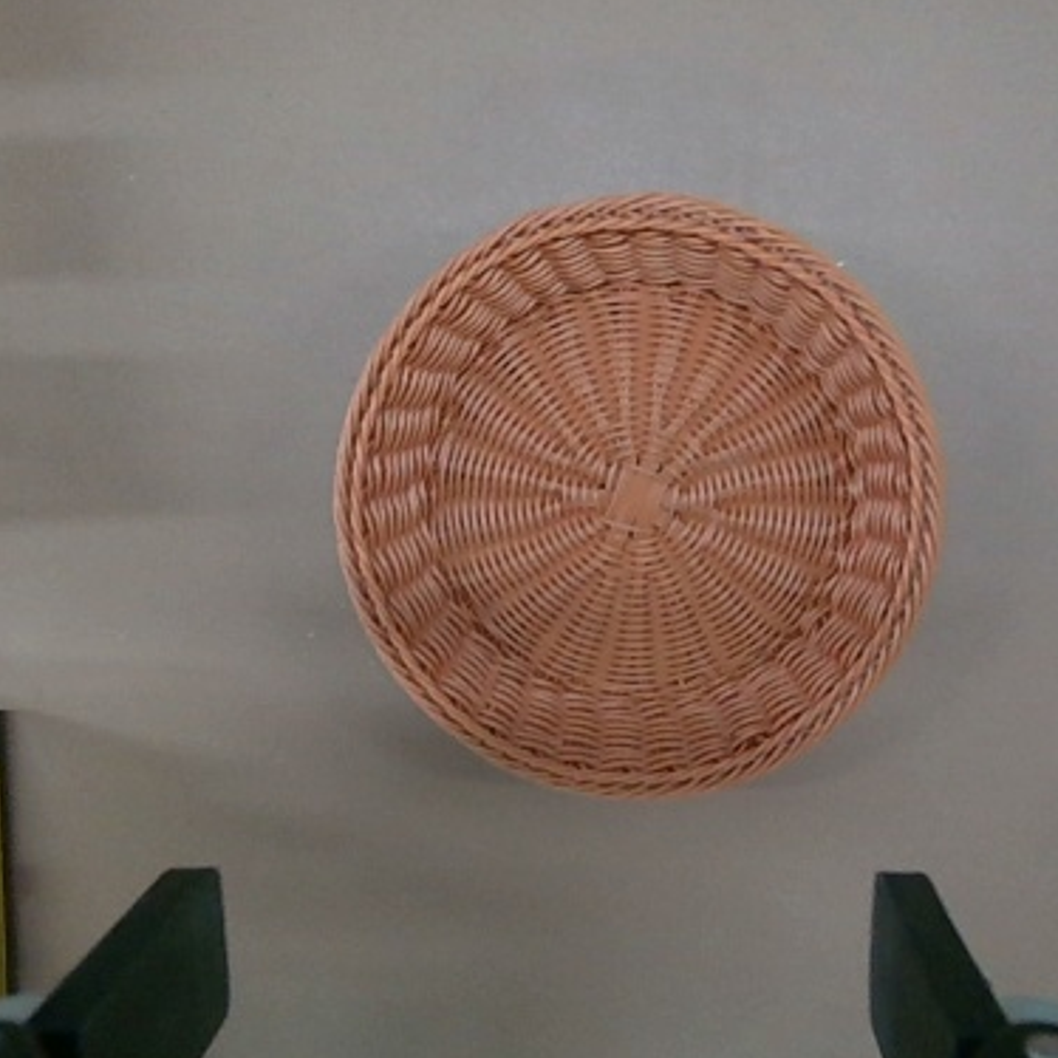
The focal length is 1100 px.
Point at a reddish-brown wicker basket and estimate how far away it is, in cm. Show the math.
Location: (640, 476)
Edge pixels: (338, 495), (940, 495)
Size in the image = 940 - 338 = 602 px
True size ≈ 28.9 cm
Depth = focal length * true size / size in the image = 1100 * 28.9 / 602 = 52.8 cm
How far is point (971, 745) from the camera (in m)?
0.604
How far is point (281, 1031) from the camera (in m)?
0.632
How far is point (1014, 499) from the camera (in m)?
0.583
